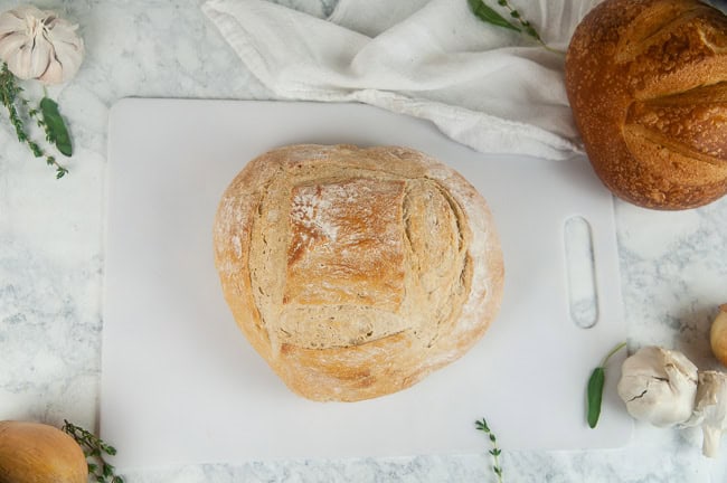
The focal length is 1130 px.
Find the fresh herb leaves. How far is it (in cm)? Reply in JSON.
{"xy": [597, 388], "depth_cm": 83.7}
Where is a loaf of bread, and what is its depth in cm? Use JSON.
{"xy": [357, 267], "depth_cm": 75.2}
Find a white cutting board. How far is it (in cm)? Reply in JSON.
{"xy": [235, 389], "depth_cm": 82.2}
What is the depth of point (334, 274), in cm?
75.2
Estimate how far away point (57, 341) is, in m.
0.82
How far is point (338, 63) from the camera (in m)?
0.85
